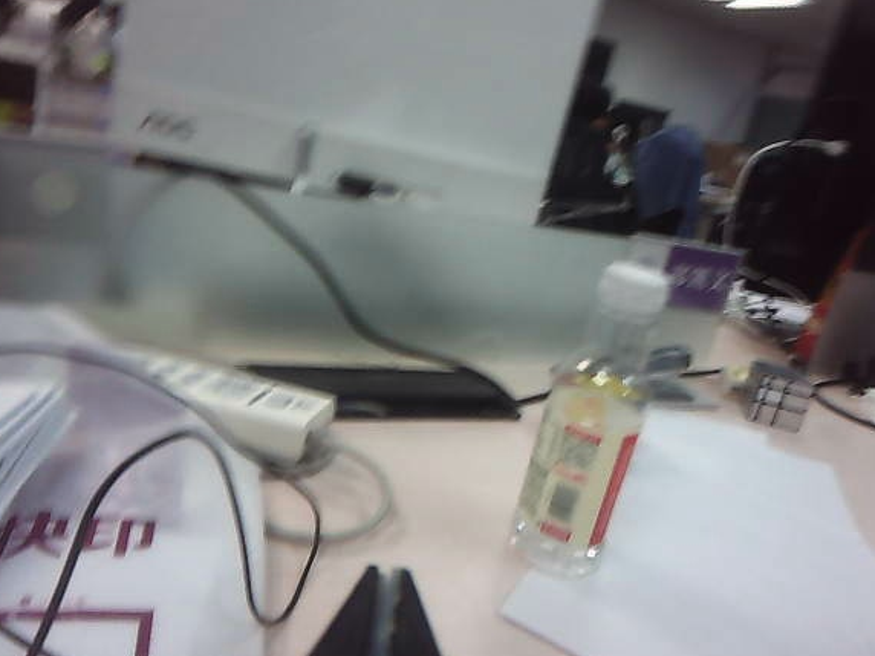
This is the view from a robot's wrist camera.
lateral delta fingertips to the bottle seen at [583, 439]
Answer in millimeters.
85 right

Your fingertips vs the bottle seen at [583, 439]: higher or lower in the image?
lower

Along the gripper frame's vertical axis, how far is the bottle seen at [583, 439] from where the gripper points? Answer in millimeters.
200 down

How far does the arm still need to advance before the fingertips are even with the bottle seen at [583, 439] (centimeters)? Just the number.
26.6

